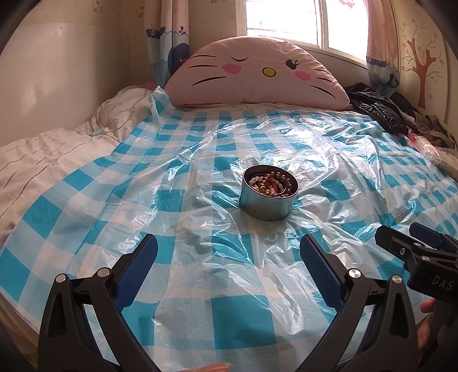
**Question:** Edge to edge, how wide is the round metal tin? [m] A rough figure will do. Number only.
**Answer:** 0.09

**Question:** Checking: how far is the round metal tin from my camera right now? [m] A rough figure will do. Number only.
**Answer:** 0.26

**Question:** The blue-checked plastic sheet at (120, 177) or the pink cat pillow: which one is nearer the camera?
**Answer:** blue-checked plastic sheet

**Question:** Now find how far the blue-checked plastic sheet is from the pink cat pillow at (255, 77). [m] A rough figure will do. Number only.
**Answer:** 0.81

